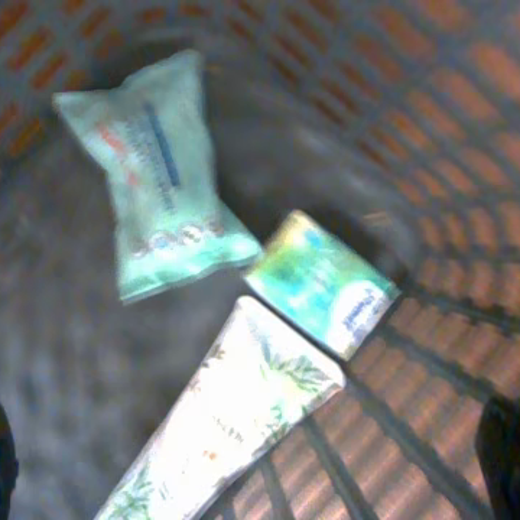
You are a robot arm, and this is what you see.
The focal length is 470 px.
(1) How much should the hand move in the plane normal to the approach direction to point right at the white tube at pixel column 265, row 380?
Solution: To line the gripper up with the white tube at pixel column 265, row 380 in its own frame, it should move 0.9cm to the right and 10.9cm down.
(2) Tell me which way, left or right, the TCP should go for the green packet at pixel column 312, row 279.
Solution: Should be right.
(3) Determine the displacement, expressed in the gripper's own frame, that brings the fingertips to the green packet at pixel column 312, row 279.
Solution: Shift 3.6cm to the right, 5.5cm down and 16.5cm forward.
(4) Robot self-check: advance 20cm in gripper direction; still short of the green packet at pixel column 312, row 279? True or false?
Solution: false
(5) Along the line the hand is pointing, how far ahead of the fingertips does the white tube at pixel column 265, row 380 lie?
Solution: Looks like 14.2cm.
